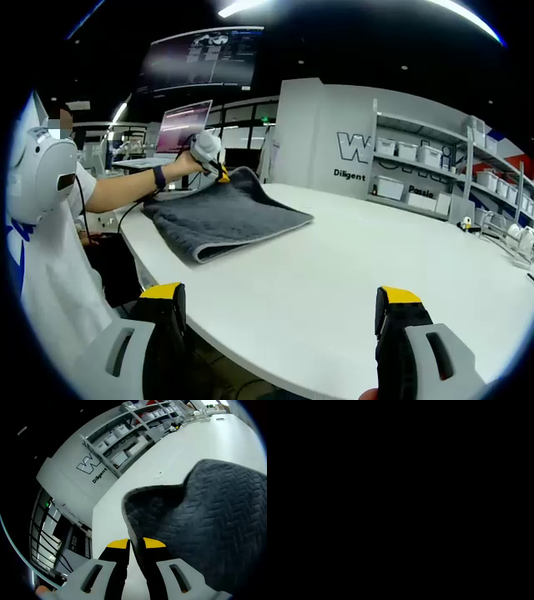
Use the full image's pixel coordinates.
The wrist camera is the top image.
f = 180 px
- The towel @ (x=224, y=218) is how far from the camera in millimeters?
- Roughly 384 mm from the viewpoint.
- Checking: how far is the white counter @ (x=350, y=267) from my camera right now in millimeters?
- About 262 mm.
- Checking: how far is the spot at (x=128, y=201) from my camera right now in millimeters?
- Around 332 mm.
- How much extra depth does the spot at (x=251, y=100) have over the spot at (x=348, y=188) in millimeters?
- 1191 mm more distance.
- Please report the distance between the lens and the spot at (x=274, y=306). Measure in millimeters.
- Roughly 169 mm.
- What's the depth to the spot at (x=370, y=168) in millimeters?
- The spot at (x=370, y=168) sits about 1927 mm away.
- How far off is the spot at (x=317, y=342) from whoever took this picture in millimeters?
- The depth is 123 mm.
